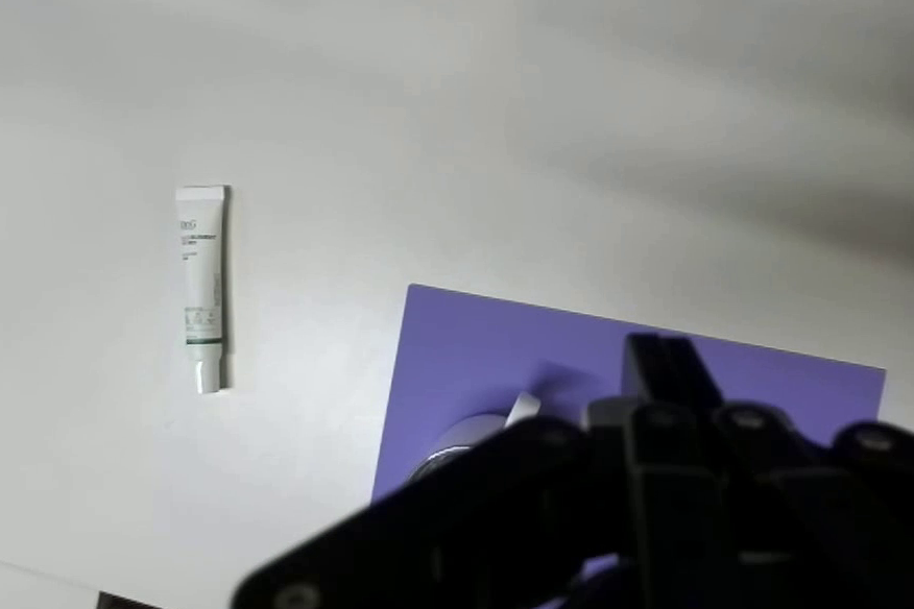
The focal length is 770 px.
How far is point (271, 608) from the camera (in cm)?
8.4
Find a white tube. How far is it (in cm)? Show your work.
Pixel: (198, 197)
Endpoints: (200, 187), (200, 392)
Size in pixels = 392 − 187 = 205 px
Real size ≈ 14.2 cm
Depth = focal length × real size ÷ size in pixels = 770 × 14.2 ÷ 205 = 53.3 cm
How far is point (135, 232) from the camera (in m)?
0.539
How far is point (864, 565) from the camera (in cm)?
8.7
